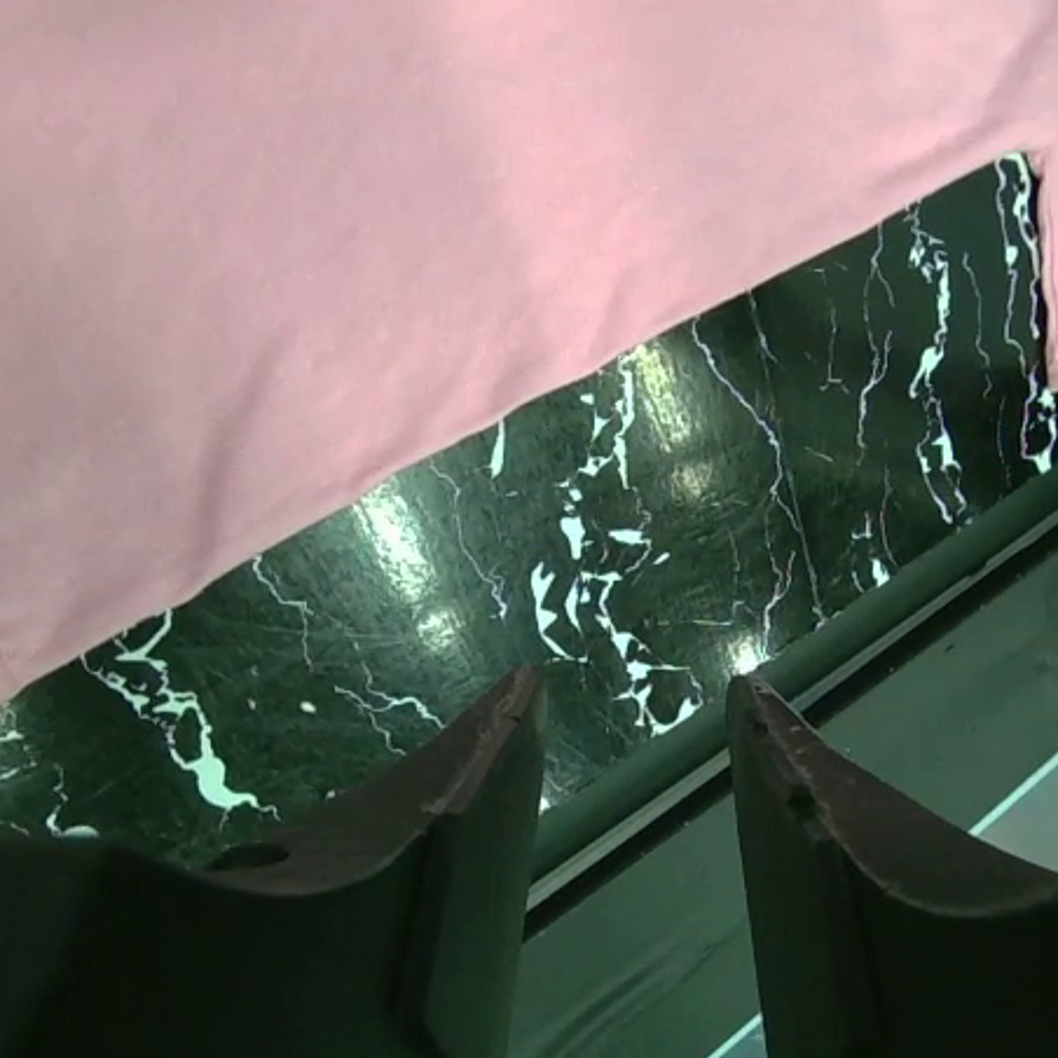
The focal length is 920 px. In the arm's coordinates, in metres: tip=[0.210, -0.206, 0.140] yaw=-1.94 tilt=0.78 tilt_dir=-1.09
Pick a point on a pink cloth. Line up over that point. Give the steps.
Pink cloth: at (235, 256)
Going straight down, the gripper lands at: (383, 518)
Offset right in the picture ≈ -0.032 m
Offset up in the picture ≈ 0.068 m
Picture right, in the arm's axes = (cos(yaw), sin(yaw)) = (cos(-1.94), sin(-1.94)) = (-0.361, -0.933)
Picture up, in the arm's axes = (-sin(yaw), cos(yaw)) = (0.933, -0.361)
Move = offset right × picture right + offset up × picture up = -0.032 × (-0.361, -0.933) + 0.068 × (0.933, -0.361) = (0.075, 0.005) m
Target = tip + move = (0.210, -0.206) + (0.075, 0.005) = (0.285, -0.201) m
Length of the move = √(0.075² + 0.005²) = 0.075 m
Lined up to begin with (within 0.02 m)? 0.075 ≥ 0.02, so no
